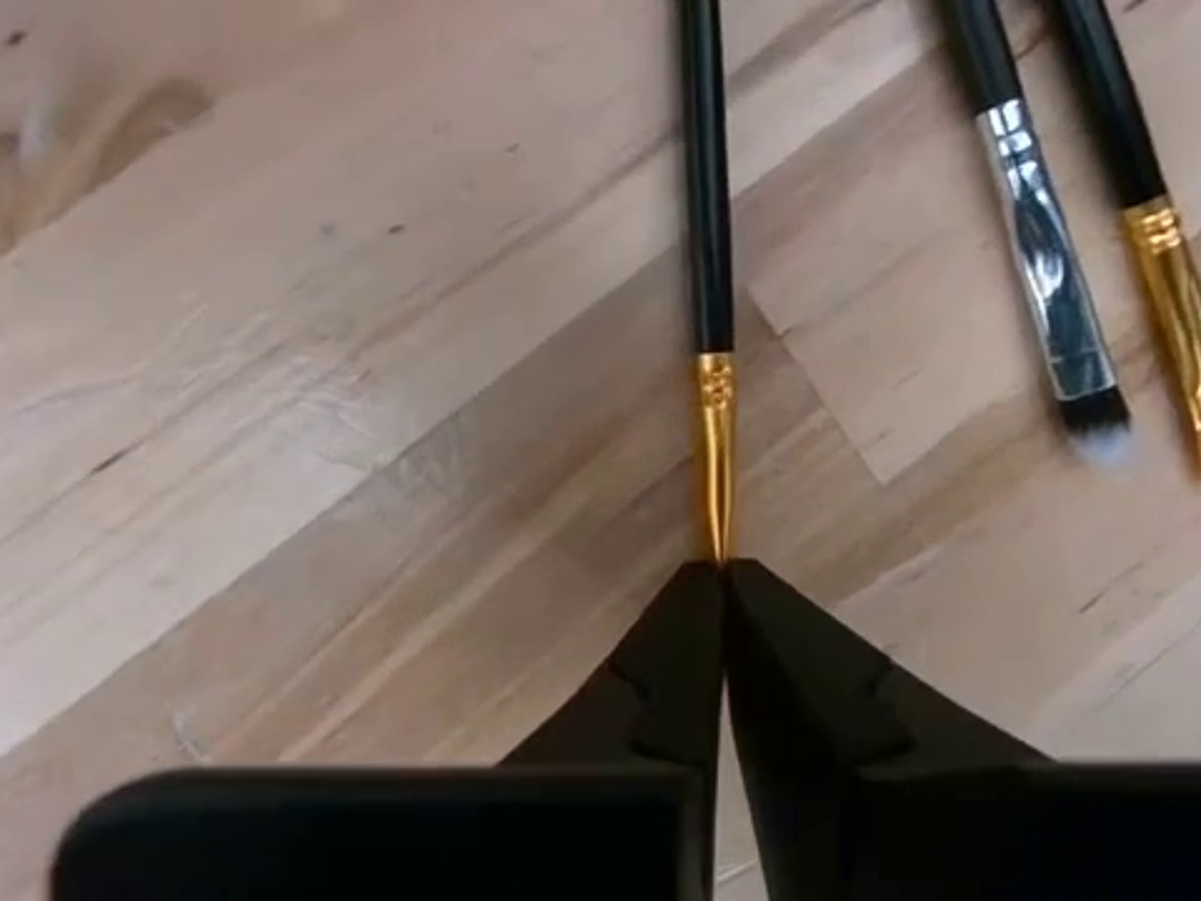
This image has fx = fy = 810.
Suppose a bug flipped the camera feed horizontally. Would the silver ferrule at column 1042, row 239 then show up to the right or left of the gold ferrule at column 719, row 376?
left

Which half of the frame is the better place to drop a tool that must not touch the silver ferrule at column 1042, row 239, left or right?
left

